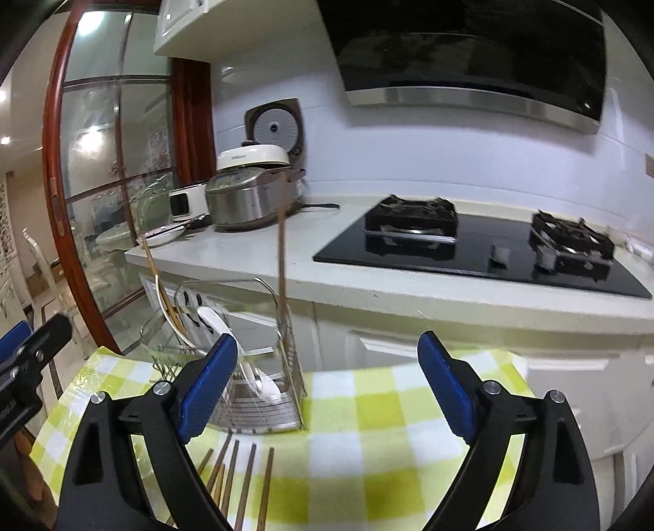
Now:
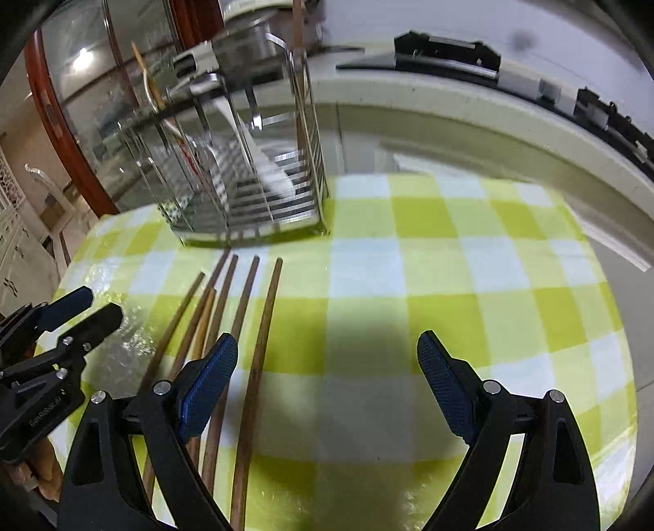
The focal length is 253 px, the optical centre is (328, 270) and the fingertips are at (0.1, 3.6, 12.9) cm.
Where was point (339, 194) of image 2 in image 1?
[314, 393]
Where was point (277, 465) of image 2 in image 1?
out of view
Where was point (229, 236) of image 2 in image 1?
[232, 427]
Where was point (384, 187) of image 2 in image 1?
[350, 384]
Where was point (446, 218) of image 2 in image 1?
[399, 409]
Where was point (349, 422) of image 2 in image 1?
out of view
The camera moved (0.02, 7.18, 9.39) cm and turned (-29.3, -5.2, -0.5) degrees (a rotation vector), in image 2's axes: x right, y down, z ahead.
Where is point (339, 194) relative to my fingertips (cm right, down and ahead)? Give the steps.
In image 1: (314, 393)
Lens distortion: too large to triangulate
Depth by eye ≈ 25.8 cm
Right of the camera ≈ 1.1 cm
Down from the camera ≈ -8.0 cm
From the fingertips = (right, down, depth) - fingertips = (1.1, -8.0, 25.8) - (0.1, 3.6, 12.9) = (1.0, -11.6, 12.9) cm
Between the fingers? no
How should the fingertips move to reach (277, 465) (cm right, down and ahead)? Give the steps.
In image 1: out of view, so can't triangulate
Depth by eye ≈ 11.7 cm
Right of the camera ≈ -3.1 cm
Down from the camera ≈ 11.9 cm
From the fingertips = (right, down, depth) - fingertips = (-3.1, 11.9, 11.7) - (0.1, 3.6, 12.9) = (-3.2, 8.3, -1.2) cm
Between the fingers? no
